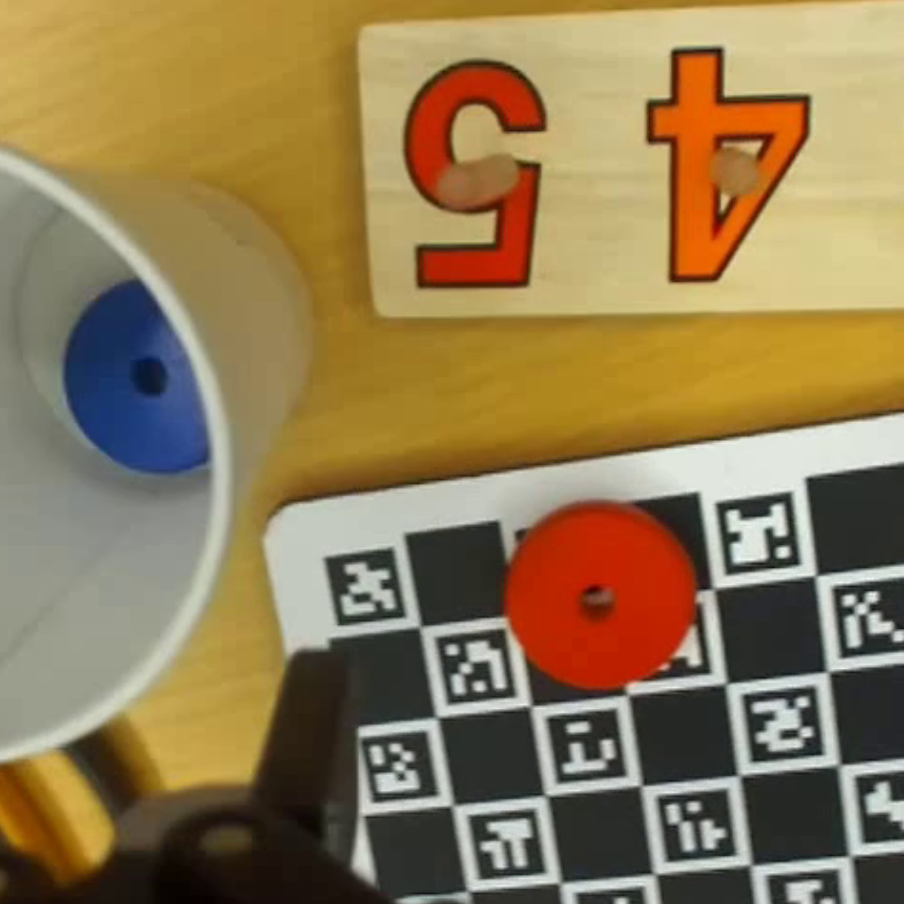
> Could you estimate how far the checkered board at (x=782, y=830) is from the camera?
29 cm
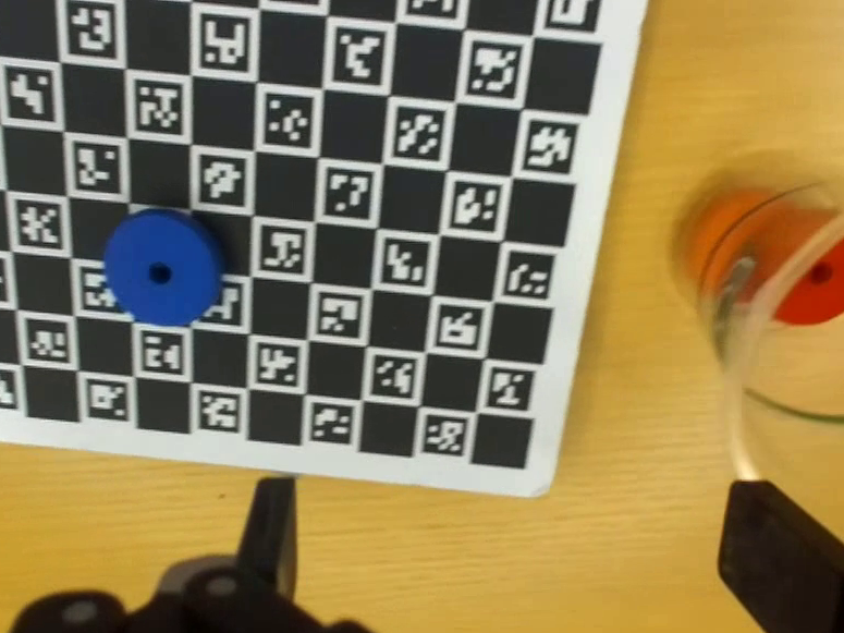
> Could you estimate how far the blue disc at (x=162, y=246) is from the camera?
25 cm
